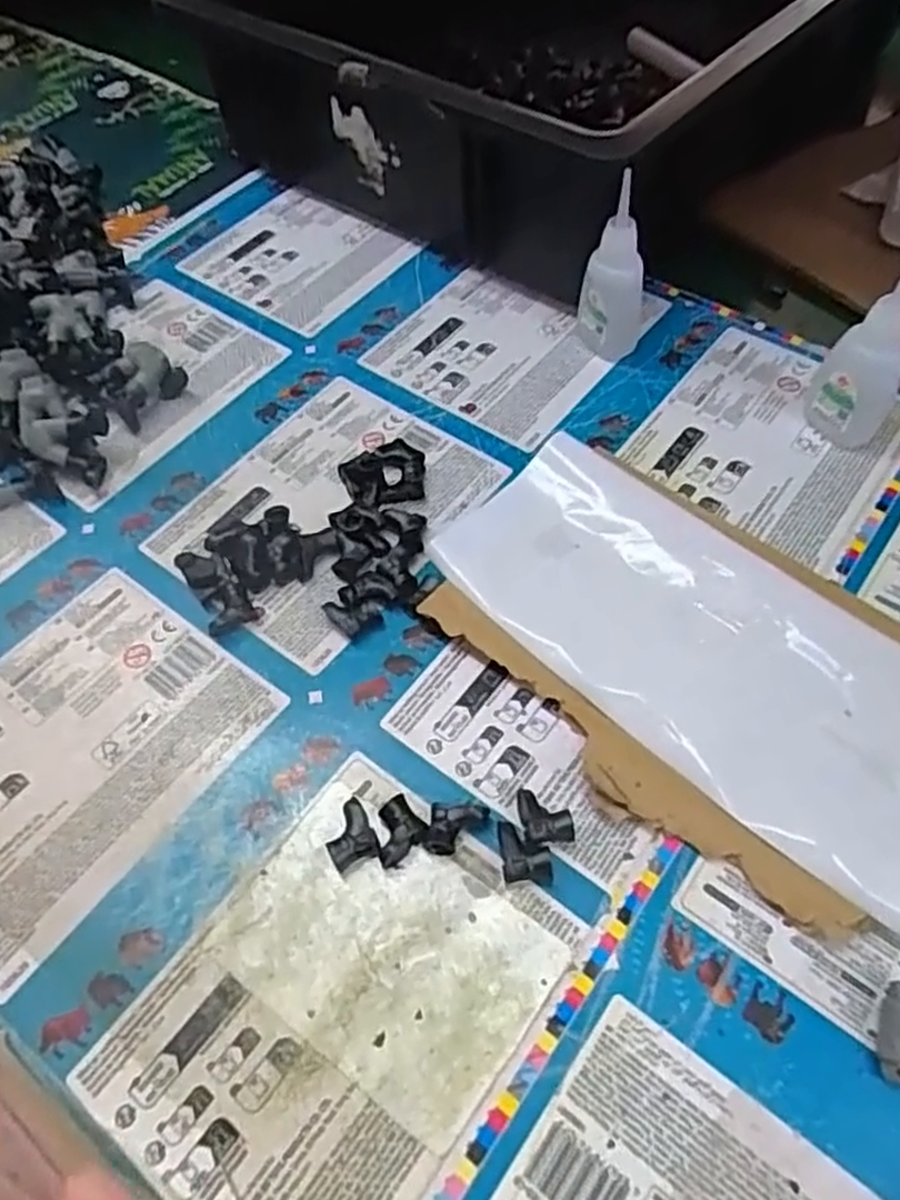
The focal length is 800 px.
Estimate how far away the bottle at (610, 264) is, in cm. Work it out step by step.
Edge pixels: (626, 167), (621, 359)
Real size ≈ 9.1 cm
Size in pixels = √((626 − 621)² + (359 − 167)²) = 192 px
Distance from the camera = focal length × real size / size in pixels = 800 × 9.1 / 192 = 37.9 cm
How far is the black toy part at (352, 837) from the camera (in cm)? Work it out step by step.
Edge pixels: (347, 800), (377, 857)
Real size ≈ 2.2 cm
Size in pixels = √((377 − 347)² + (857 − 800)²) = 64 px
Distance from the camera = focal length × real size / size in pixels = 800 × 2.2 / 64 = 27.5 cm
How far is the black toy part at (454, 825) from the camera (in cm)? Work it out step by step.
Edge pixels: (429, 822), (487, 822)
Real size ≈ 2.0 cm
Size in pixels = 487 − 429 = 58 px
Distance from the camera = focal length × real size / size in pixels = 800 × 2.0 / 58 = 27.6 cm
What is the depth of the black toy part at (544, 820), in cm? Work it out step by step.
Edge pixels: (518, 817), (572, 817)
Real size ≈ 1.9 cm
Size in pixels = 572 − 518 = 54 px
Distance from the camera = focal length × real size / size in pixels = 800 × 1.9 / 54 = 28.1 cm
